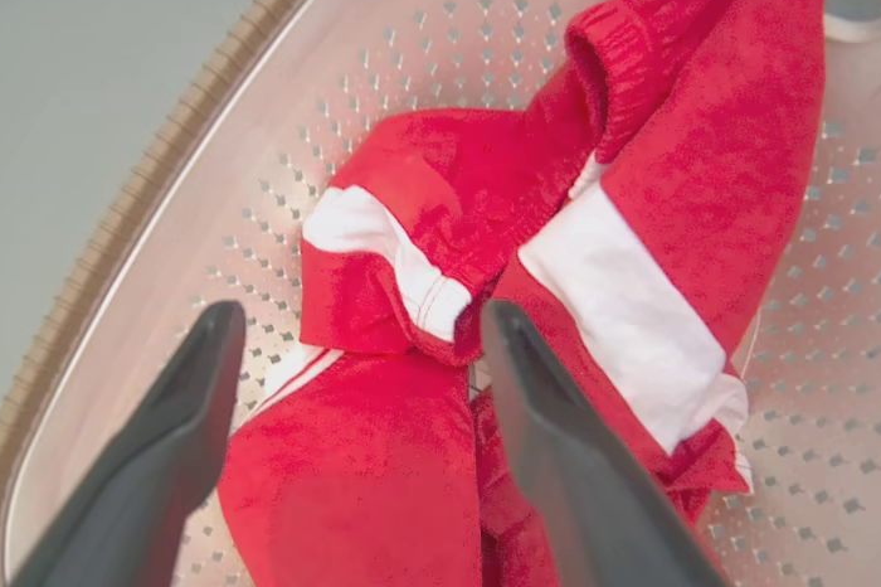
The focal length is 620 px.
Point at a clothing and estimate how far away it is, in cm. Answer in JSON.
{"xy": [647, 170], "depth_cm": 18.5}
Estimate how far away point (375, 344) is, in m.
0.268
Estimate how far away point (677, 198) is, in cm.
18.4
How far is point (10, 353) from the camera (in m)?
0.363
